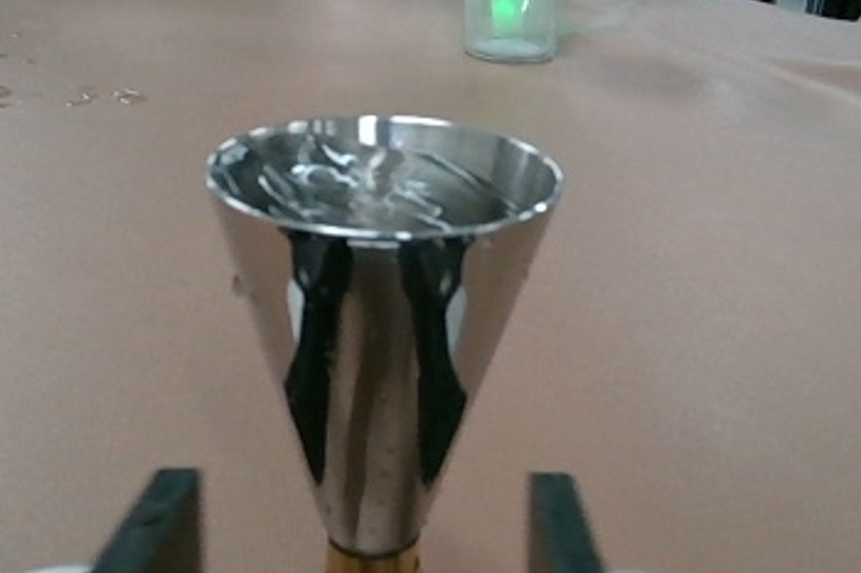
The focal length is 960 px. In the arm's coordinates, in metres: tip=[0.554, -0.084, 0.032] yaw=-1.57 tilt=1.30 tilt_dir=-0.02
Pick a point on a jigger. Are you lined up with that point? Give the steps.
Jigger: pixel (397, 293)
Going straight down, the gripper lands at: (364, 515)
Error right in the image ≈ 0.004 m
Error up in the image ≈ -0.037 m (as if seen from straight overhead; perspective puts the point's pixel above the landing spot)
Image right, in the arm's axes = (cos(yaw), sin(yaw)) = (cos(-1.57), sin(-1.57)) = (0.001, -1.000)
Image up, in the arm's axes = (-sin(yaw), cos(yaw)) = (1.000, 0.001)
Move = error right × image right + error up × image up = 0.004 × (0.001, -1.000) + (-0.037) × (1.000, 0.001) = (-0.037, -0.004) m
Target = tip + move = (0.554, -0.084) + (-0.037, -0.004) = (0.517, -0.088) m
Length of the move = √((-0.037)² + (-0.004)²) = 0.037 m
Lined up (within 0.02 m)? 0.037 ≥ 0.02, so no
